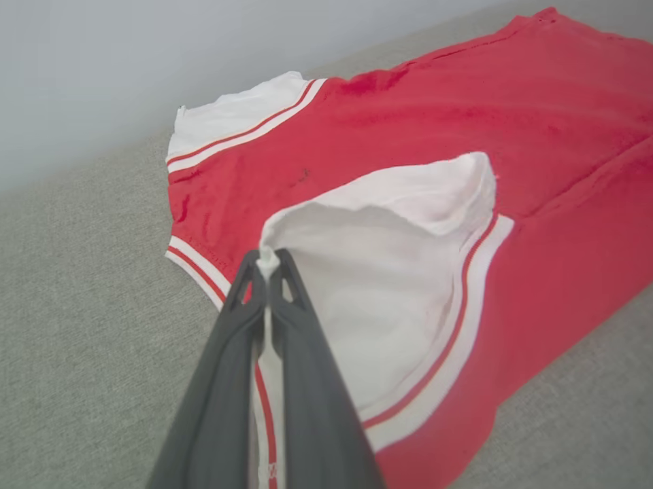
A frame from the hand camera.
please estimate depth for the pale wall at 20,82
Use inches. Leave out the unit.
13.0
Under 7 inches from the camera, the point at 80,91? Yes or no?
no
Where along the depth axis is the point at 601,116, counting from the camera (inches)? Leave out the unit.
10.8
Estimate the distance from the camera to the point at 133,164. Use inches. Leave out the unit.
11.2
what's the real distance the pale wall at 20,82 to the point at 80,91
Use inches. Leave out the unit.
2.5
What's the distance from my viewpoint to the point at 67,459 (inches)? Leave out the unit.
6.0
Could you work out the distance between the point at 67,459 and the point at 172,196 (inches)? Leave out the unit.
6.9
So how far away from us is the point at 172,196 in this picture (inches)? Leave out the unit.
9.7
